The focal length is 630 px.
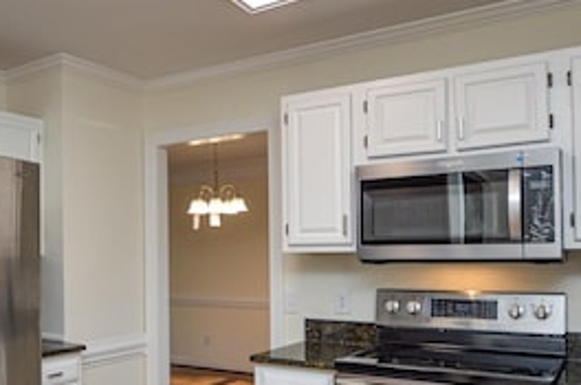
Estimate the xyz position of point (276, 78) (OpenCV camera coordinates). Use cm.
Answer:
(-12, -65, 379)

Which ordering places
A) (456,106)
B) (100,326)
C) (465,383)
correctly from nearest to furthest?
(465,383), (456,106), (100,326)

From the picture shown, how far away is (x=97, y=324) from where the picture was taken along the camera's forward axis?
11.7ft

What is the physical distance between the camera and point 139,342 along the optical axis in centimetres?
390

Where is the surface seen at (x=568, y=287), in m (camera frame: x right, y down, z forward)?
(1.14, 0.43, 3.06)

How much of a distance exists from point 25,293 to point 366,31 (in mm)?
2161

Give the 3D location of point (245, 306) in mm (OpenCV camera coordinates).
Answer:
(-561, 1366, 7483)

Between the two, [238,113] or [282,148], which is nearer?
[282,148]

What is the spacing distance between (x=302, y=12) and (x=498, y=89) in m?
0.92

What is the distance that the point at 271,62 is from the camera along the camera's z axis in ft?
12.4

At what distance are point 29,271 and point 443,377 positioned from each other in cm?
179

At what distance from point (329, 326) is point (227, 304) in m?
4.29

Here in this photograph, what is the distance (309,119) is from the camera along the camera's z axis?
10.6 feet

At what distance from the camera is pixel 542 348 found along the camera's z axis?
2.95m

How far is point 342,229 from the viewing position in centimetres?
312

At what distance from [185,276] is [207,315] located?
585mm

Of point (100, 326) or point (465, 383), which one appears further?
point (100, 326)

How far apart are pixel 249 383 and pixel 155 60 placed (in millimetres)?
4356

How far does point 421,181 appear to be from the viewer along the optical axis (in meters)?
2.97

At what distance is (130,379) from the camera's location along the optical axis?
3.81 m

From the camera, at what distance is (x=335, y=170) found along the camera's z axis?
316 centimetres

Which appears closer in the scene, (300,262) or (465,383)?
(465,383)

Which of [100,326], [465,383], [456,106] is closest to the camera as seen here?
[465,383]
